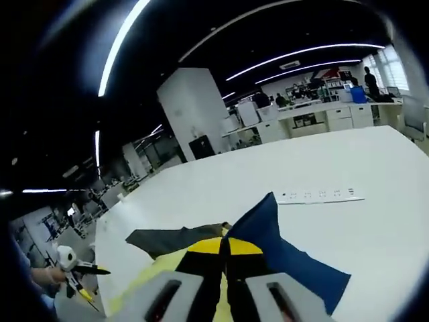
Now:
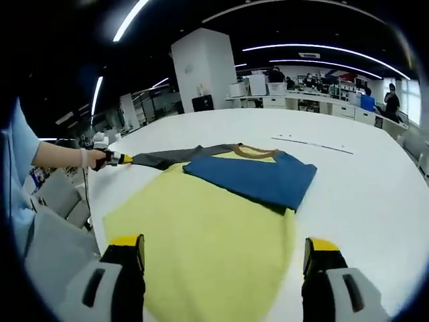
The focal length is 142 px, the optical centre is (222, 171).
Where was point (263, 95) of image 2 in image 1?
[256, 123]
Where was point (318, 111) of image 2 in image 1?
[315, 120]
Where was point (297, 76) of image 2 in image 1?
[285, 90]
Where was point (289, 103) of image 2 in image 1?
[284, 123]
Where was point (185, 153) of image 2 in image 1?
[172, 238]
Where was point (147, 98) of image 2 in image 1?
[149, 144]
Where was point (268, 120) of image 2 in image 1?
[260, 168]
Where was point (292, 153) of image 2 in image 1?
[285, 230]
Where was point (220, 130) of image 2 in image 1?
[208, 195]
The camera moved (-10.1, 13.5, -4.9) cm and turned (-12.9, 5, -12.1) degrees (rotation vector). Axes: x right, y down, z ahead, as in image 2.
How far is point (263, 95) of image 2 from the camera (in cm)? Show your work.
In image 1: (256, 123)
Lens distortion: too large to triangulate
Estimated depth ≈ 208.0 cm
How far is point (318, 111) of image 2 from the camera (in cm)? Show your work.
In image 1: (315, 120)
Lens distortion: too large to triangulate
Estimated depth ≈ 343.4 cm
